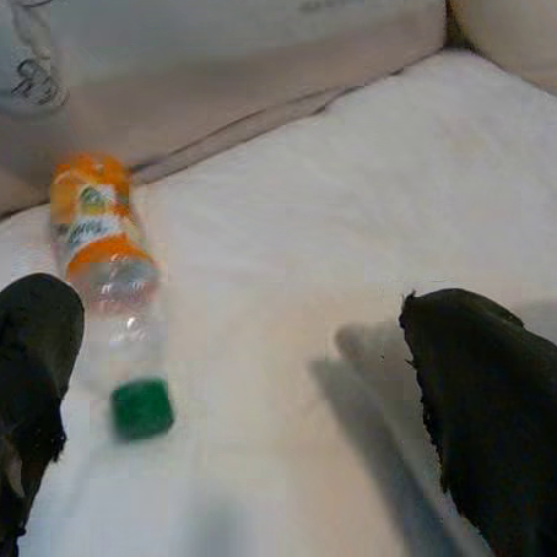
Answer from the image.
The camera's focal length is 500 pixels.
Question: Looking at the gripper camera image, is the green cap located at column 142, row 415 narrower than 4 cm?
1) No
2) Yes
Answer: 2)

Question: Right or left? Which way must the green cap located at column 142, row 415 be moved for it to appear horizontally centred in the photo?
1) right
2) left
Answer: 1)

